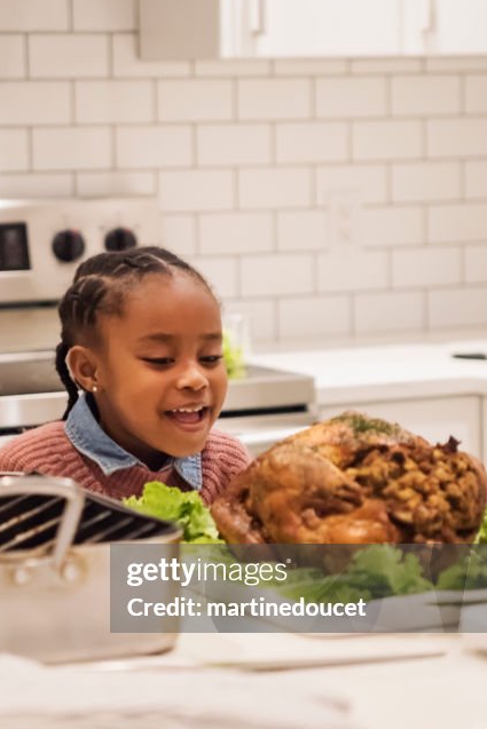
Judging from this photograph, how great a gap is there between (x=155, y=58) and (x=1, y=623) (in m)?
2.56

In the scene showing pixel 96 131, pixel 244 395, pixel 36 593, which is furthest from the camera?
pixel 96 131

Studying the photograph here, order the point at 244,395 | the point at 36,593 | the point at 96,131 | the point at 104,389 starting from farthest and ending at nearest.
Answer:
1. the point at 96,131
2. the point at 244,395
3. the point at 104,389
4. the point at 36,593

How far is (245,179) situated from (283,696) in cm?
291

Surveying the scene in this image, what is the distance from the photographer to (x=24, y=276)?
379cm

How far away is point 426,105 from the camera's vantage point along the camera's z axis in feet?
14.0

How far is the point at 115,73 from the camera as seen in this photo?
3.95m

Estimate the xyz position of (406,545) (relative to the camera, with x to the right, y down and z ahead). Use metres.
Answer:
(0.15, 0.17, 1.65)

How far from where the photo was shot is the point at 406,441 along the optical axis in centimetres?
173

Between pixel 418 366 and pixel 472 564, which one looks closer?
pixel 472 564

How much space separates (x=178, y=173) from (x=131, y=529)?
2.48 m

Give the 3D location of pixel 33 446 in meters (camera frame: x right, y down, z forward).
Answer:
(-0.29, 0.11, 2.41)

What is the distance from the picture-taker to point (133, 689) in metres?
1.28

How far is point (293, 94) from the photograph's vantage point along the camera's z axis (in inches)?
162

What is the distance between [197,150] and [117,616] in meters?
2.60

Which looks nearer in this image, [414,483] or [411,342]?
[414,483]

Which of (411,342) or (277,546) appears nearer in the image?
(277,546)

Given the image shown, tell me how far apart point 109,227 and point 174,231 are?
211mm

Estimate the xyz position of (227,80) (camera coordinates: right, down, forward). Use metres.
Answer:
(-0.04, -0.65, 4.05)

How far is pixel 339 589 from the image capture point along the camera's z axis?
64.3 inches

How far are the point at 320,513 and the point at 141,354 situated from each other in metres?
0.66

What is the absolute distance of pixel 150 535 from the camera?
157cm

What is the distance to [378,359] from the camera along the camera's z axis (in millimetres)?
3808
